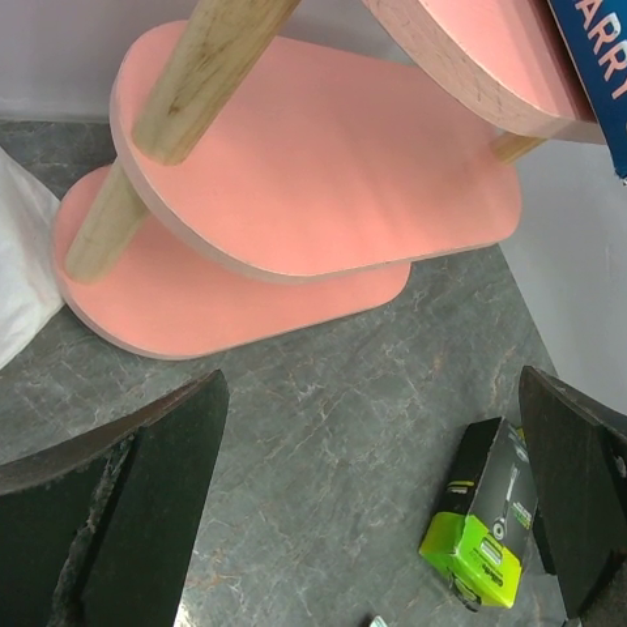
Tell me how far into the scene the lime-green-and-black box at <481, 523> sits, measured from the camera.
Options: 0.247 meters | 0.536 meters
0.536 meters
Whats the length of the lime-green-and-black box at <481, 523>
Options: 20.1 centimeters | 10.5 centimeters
20.1 centimeters
